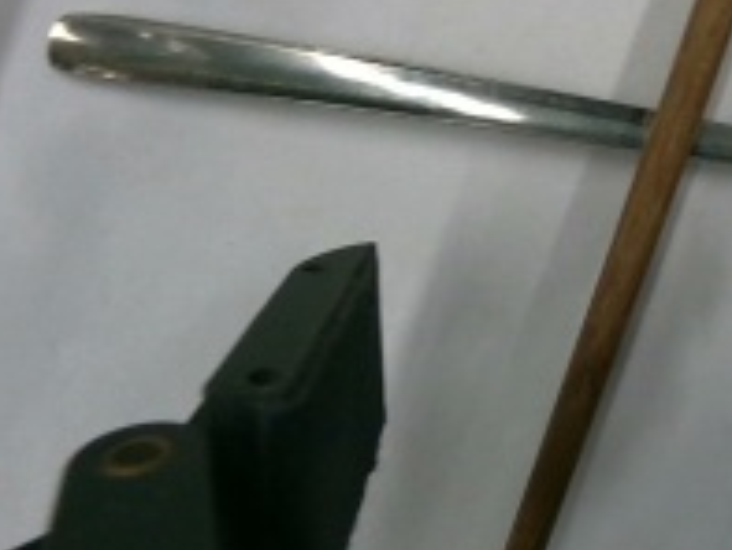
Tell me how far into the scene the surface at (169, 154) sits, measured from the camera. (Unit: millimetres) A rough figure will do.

132mm

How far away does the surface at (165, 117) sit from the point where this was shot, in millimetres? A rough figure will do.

132mm

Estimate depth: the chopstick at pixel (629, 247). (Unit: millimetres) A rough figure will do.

113mm

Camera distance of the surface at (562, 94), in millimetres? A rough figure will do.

117mm

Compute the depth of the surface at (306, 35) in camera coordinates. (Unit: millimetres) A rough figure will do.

126mm

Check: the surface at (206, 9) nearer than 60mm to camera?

No

